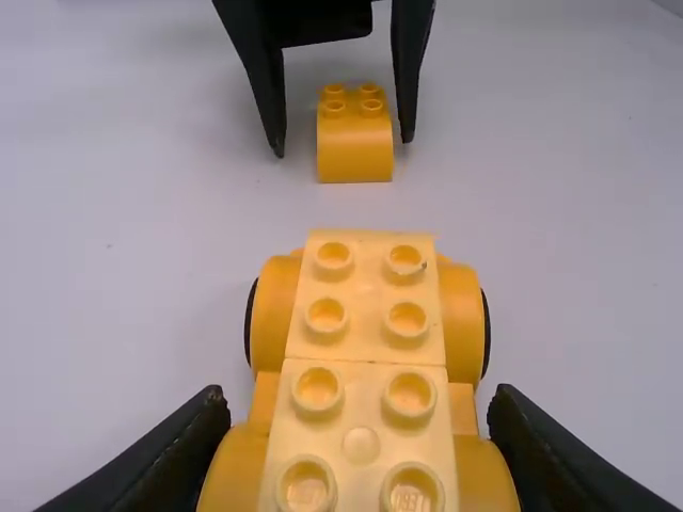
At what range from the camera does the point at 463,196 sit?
0.575 feet

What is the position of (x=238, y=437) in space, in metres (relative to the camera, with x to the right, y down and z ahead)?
(-0.021, 0.033, 0.077)

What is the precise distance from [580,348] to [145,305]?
139 millimetres

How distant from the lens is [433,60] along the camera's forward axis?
0.27 meters

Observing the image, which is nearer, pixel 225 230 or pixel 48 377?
pixel 48 377

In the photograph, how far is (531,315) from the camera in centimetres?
13.5

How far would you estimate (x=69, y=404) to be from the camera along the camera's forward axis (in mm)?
114

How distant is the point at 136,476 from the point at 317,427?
28mm

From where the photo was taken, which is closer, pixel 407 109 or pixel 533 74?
pixel 407 109

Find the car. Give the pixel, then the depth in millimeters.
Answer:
(368,309), 87 millimeters

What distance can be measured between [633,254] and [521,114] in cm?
10.3

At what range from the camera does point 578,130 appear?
0.697 ft

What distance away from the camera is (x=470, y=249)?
0.15 m

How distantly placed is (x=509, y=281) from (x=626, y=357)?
0.135 ft

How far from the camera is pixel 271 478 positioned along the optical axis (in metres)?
0.07

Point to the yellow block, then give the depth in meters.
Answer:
(354, 149), 0.174 meters

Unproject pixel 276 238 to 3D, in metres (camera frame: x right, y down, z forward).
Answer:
(-0.028, -0.008, 0.158)

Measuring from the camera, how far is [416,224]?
0.16 meters

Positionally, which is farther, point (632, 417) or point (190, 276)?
point (190, 276)
